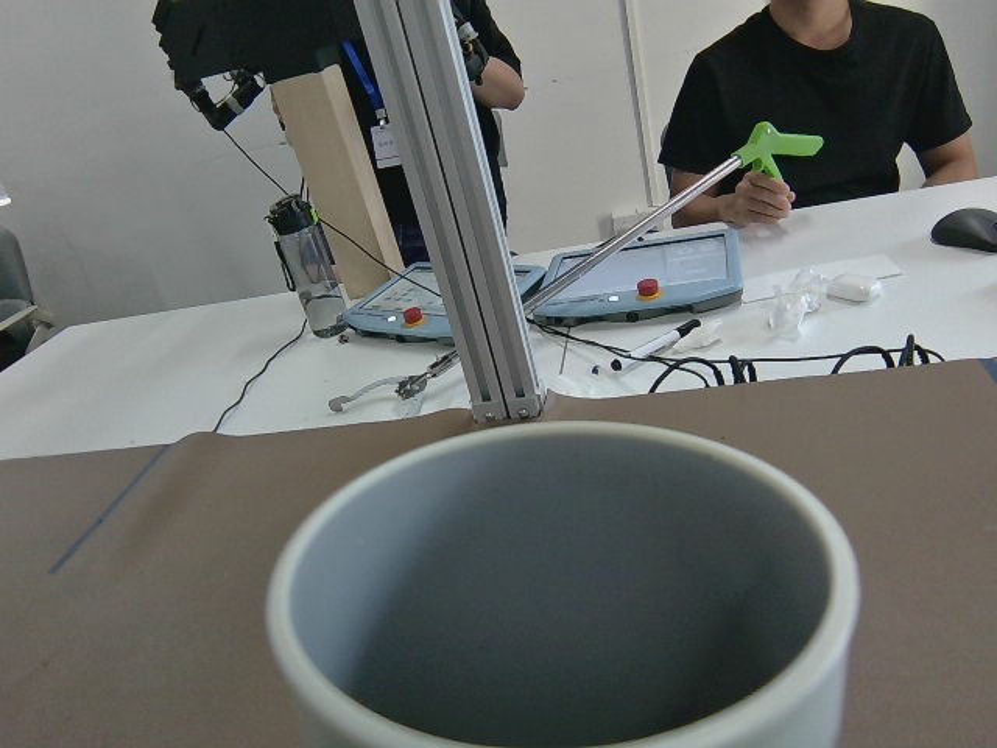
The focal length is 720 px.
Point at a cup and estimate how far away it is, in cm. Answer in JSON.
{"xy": [580, 583], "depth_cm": 15.3}
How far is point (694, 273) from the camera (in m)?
1.031
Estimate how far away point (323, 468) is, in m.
0.681
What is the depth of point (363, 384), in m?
1.039
